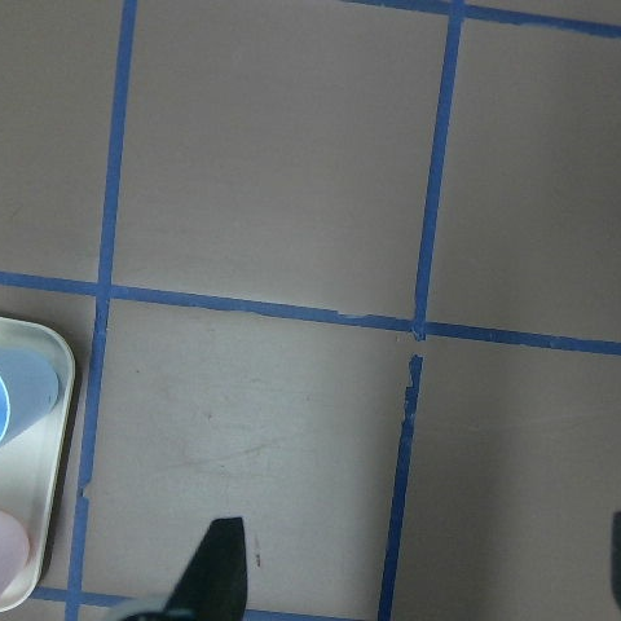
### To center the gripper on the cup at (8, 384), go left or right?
Left.

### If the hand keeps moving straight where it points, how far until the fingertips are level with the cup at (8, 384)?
0.211 m.

